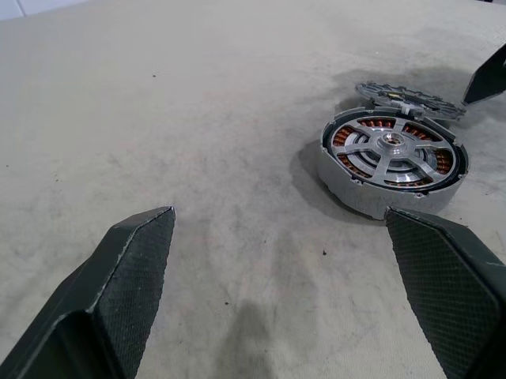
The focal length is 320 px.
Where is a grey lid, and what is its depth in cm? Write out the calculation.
Pixel: (422, 108)
Edge pixels: (356, 87), (461, 116)
Size in pixels = √((461 − 356)² + (116 − 87)²) = 109 px
True size ≈ 8.6 cm
Distance = focal length × true size / size in pixels = 320 × 8.6 / 109 = 25.2 cm
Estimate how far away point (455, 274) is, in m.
0.069
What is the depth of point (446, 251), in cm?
7.2
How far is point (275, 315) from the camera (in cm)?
15.9
